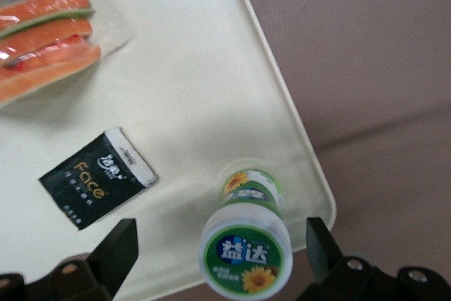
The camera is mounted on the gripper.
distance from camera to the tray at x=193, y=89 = 22.8 centimeters
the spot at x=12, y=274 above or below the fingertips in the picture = below
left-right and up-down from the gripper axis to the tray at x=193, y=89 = left 3.0 centimeters / up 6.9 centimeters
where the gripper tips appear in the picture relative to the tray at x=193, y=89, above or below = below
